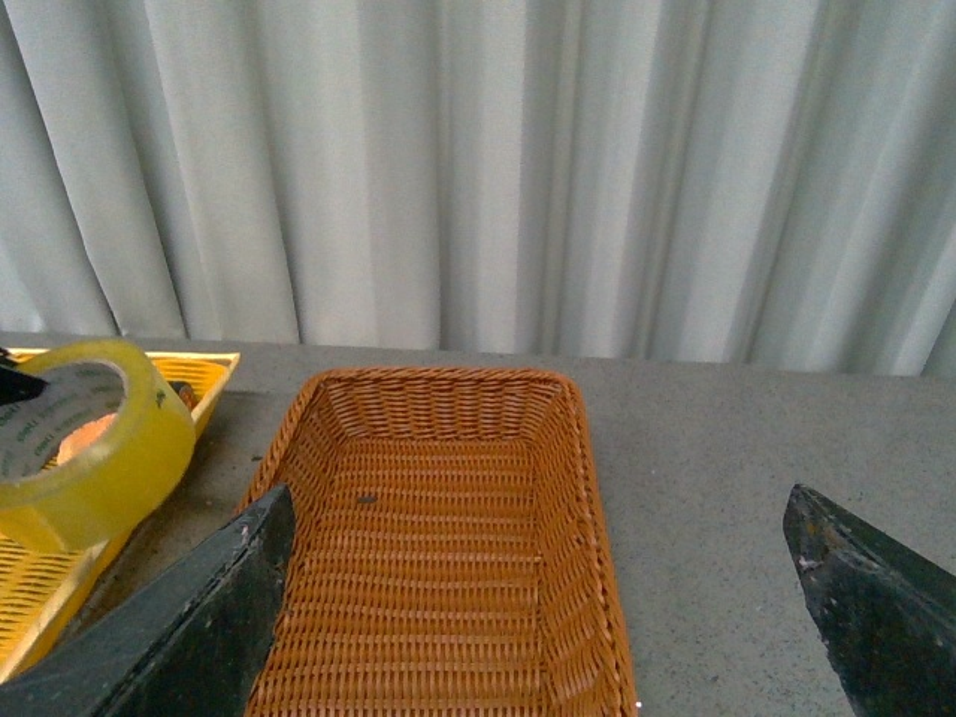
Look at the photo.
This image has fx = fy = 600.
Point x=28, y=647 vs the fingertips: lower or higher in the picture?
Lower.
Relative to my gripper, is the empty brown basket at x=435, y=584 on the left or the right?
Left.
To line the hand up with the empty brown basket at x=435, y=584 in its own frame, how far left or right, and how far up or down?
3.8 centimeters left and 25.8 centimeters down.
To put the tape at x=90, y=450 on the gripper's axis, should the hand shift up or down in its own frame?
Down.
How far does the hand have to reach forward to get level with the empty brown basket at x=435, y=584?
Around 19.6 centimeters.
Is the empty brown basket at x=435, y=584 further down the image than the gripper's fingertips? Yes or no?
Yes.
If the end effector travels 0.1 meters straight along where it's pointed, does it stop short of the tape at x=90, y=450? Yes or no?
Yes.
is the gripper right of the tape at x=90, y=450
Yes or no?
Yes.
